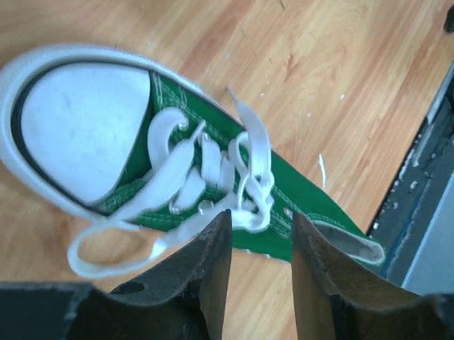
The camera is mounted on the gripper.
With respect to the gripper tips, the lateral displacement of the sneaker is 0.070 metres to the left.
Along the camera's viewing axis, the sneaker is 0.164 metres out.
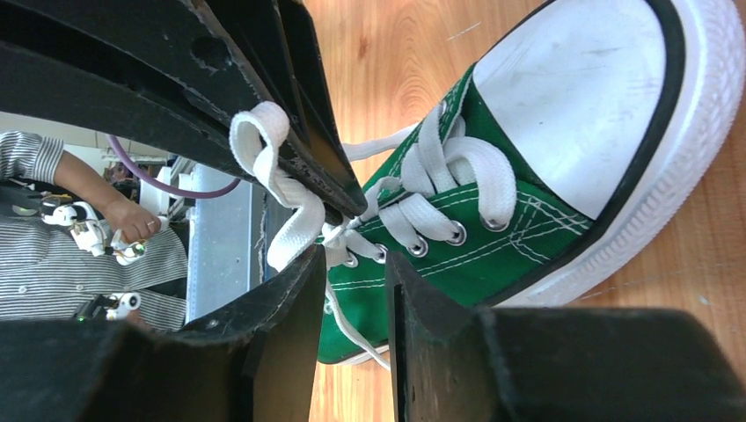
With respect to the gripper tips, the lateral displacement of the sneaker is 0.058 metres to the right.
Along the camera's viewing axis, the sneaker is 0.113 metres out.
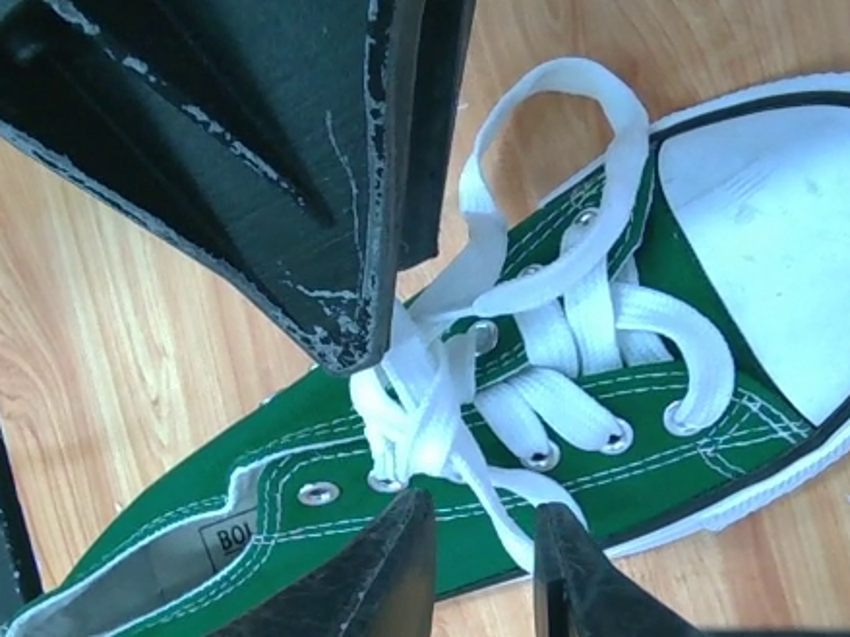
With respect to the gripper tips, the lateral displacement of the sneaker is 0.040 metres to the right.
Along the camera's viewing axis, the sneaker is 0.184 metres out.
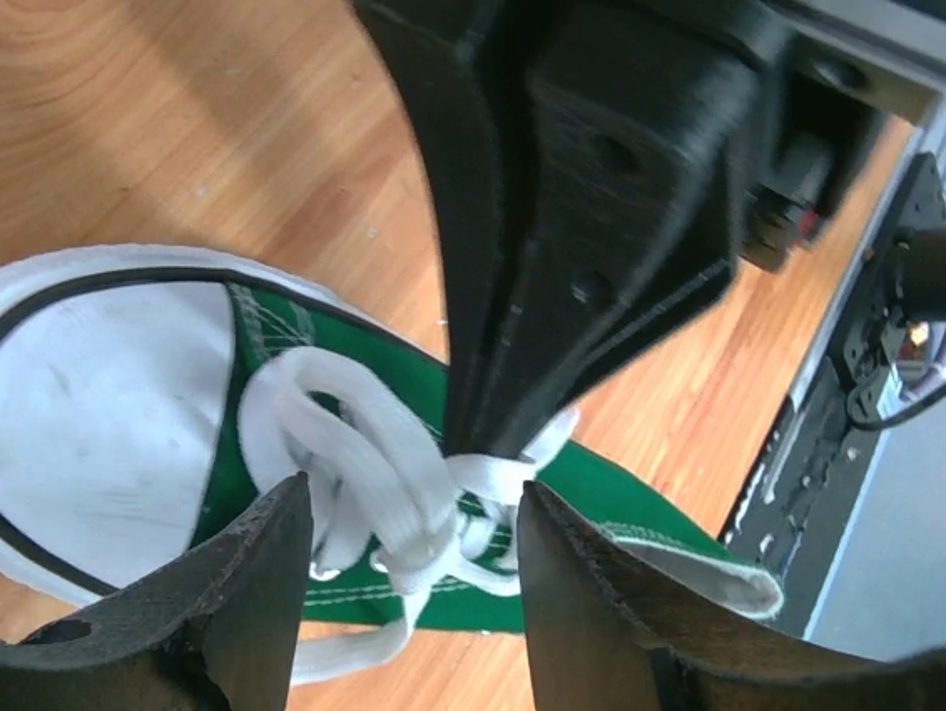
With respect to the gripper tips, the lateral displacement of the sneaker is 0.057 metres to the left.
Along the camera's viewing axis, the sneaker is 0.147 metres out.
